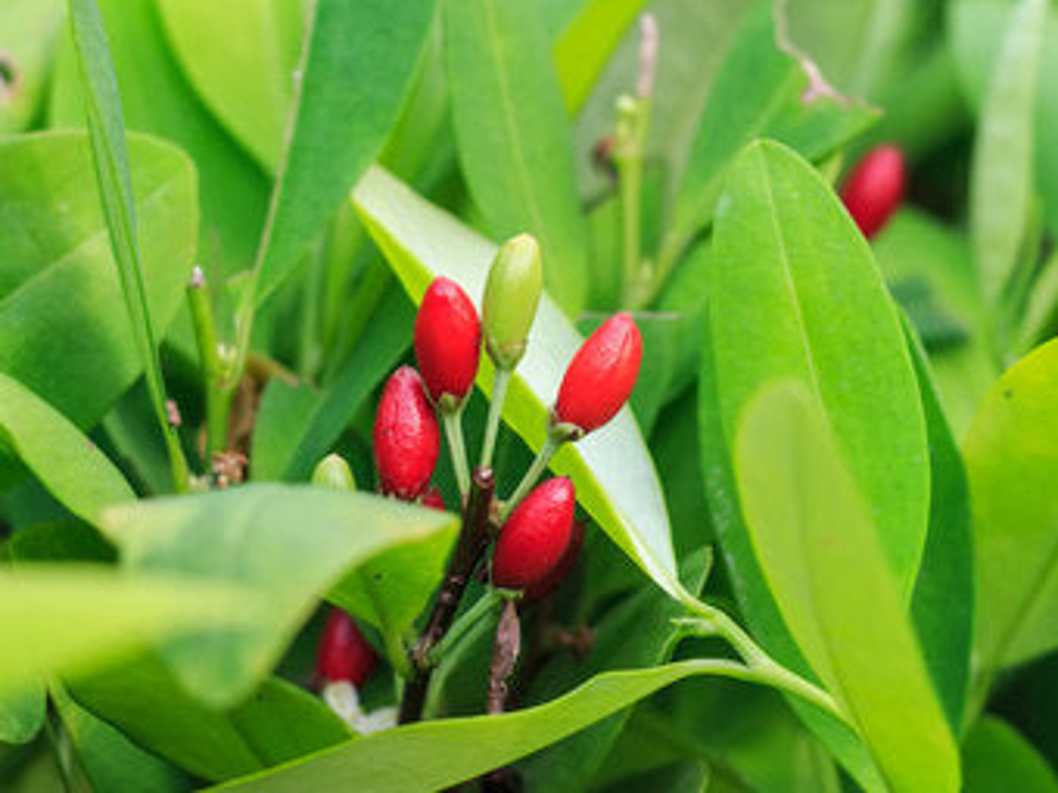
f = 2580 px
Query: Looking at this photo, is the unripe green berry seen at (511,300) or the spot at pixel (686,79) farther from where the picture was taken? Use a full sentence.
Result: In terms of distance to the camera, between the unripe green berry seen at (511,300) and the spot at pixel (686,79) the larger belongs to the spot at pixel (686,79).
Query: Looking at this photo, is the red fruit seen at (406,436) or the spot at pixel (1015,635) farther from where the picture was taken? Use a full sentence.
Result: In terms of distance to the camera, between the red fruit seen at (406,436) and the spot at pixel (1015,635) the larger belongs to the spot at pixel (1015,635).
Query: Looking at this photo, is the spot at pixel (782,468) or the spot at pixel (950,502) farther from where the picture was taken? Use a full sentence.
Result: In terms of distance to the camera, between the spot at pixel (782,468) and the spot at pixel (950,502) the larger belongs to the spot at pixel (950,502).
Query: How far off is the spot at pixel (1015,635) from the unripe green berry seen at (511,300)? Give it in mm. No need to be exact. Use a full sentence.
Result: As the crow flies, the unripe green berry seen at (511,300) to the spot at pixel (1015,635) is 56mm.
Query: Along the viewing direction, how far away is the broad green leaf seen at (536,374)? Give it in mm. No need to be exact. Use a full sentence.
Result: Relative to the camera, the broad green leaf seen at (536,374) sits at a depth of 194mm.
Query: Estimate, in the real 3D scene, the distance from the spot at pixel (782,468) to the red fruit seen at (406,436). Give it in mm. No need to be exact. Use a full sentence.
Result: The real-world distance between the spot at pixel (782,468) and the red fruit seen at (406,436) is approximately 36mm.
